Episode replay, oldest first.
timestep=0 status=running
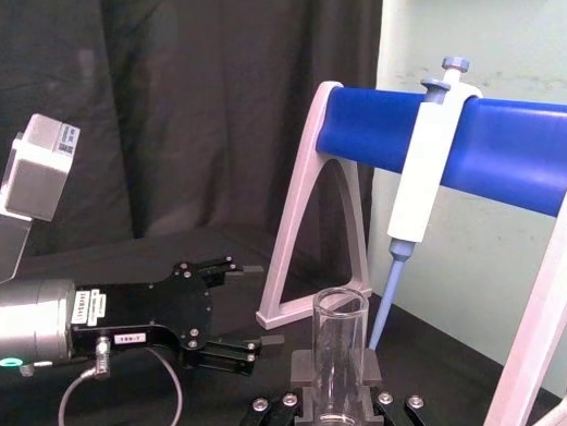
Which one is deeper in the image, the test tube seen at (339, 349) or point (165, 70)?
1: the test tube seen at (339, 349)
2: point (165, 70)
2
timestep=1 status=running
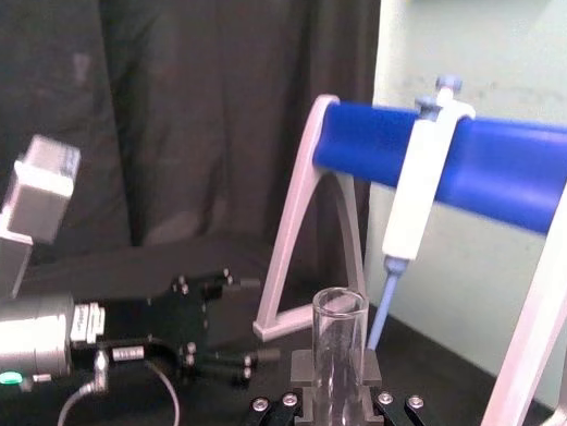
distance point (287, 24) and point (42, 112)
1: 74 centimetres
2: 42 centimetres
2
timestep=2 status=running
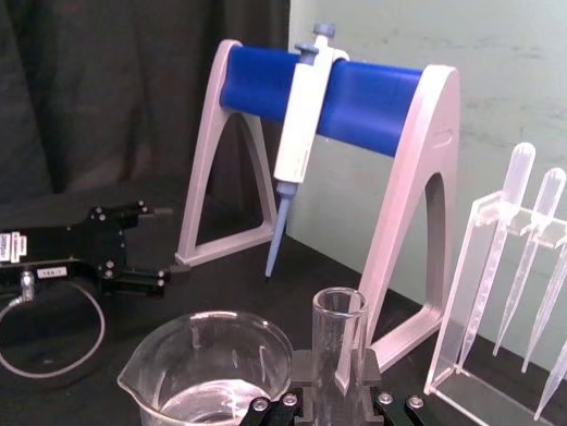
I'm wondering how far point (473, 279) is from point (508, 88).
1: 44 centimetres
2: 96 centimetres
1
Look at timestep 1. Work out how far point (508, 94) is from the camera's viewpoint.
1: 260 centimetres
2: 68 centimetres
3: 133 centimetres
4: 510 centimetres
2
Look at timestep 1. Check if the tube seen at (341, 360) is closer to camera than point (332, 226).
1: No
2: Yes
2
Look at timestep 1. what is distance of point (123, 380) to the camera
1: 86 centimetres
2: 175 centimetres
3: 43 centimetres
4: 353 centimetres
3
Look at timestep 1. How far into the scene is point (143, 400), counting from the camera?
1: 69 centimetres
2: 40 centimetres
2
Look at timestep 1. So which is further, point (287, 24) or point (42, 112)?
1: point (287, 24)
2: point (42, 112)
1
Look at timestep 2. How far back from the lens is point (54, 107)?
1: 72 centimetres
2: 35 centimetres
1
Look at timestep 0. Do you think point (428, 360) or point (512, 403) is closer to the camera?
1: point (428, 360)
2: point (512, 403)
2
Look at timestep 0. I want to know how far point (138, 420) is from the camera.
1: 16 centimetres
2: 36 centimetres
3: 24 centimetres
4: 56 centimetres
2
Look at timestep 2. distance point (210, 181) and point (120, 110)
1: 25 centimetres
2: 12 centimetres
1
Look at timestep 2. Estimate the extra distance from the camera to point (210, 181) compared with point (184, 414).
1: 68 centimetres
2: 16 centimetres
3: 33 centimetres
1
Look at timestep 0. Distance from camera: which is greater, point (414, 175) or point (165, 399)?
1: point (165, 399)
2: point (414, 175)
1
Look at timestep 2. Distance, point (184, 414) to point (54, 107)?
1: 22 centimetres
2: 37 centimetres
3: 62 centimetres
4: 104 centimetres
3
